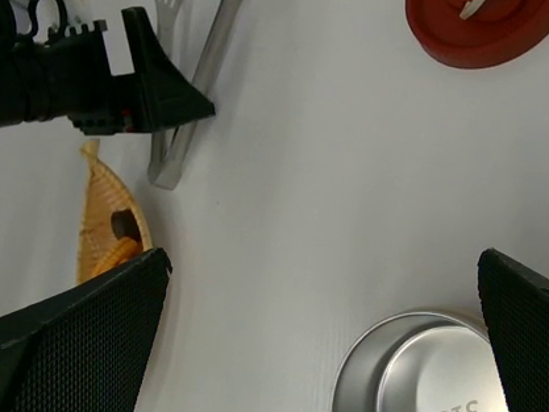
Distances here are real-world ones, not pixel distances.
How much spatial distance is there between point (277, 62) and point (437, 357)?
296 millimetres

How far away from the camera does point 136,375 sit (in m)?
0.134

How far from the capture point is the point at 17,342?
88mm

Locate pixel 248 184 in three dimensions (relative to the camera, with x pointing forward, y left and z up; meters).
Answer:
(0.455, 0.022, 0.019)

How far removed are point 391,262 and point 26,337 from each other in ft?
0.935

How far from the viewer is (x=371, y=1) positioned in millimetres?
419

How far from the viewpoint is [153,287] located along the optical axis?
0.146m

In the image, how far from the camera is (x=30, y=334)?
92 mm

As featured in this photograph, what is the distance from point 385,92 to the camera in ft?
1.272

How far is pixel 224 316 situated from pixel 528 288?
34.6cm

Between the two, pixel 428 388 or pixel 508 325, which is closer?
pixel 508 325

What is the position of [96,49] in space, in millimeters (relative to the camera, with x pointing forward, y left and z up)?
(429, 143, 127)

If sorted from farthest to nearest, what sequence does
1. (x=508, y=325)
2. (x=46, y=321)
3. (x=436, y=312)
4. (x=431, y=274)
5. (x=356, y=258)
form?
(x=356, y=258)
(x=431, y=274)
(x=436, y=312)
(x=508, y=325)
(x=46, y=321)

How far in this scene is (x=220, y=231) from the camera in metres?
0.463

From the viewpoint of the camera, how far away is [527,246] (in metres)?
0.292

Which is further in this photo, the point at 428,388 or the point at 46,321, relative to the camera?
the point at 428,388

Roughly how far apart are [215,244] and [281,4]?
9.30 inches

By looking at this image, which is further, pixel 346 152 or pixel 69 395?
pixel 346 152

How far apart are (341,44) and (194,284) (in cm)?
24.4

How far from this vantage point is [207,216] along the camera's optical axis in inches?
18.82

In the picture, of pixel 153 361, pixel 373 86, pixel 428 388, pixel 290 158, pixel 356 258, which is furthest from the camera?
pixel 153 361

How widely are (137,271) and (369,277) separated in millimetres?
246

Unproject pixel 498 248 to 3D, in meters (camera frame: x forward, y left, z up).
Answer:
(0.304, -0.137, -0.026)
